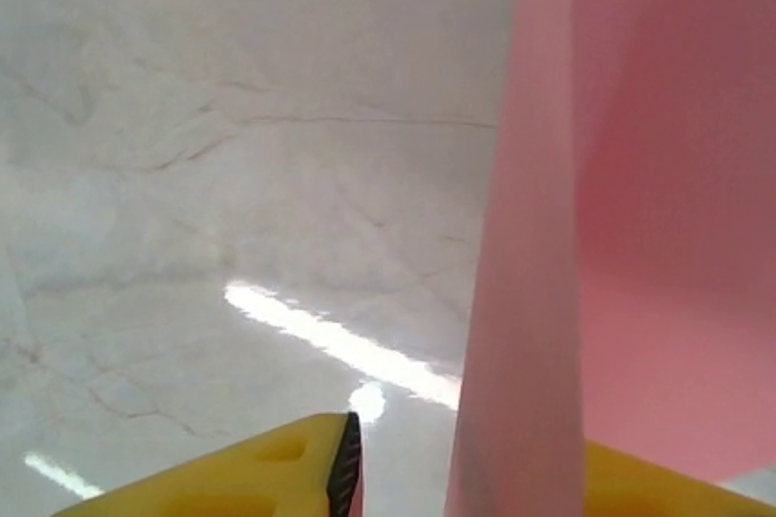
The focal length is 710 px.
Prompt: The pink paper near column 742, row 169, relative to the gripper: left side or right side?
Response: Right

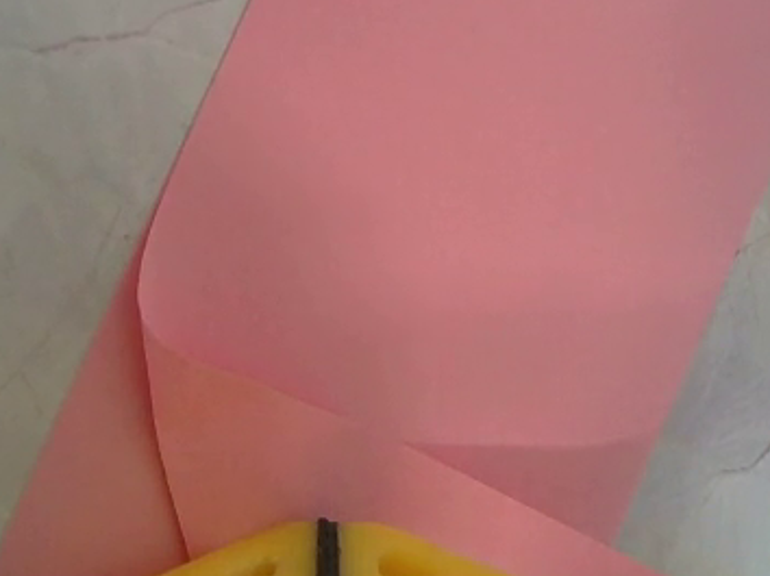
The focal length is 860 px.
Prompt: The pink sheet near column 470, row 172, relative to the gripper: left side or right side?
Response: Right

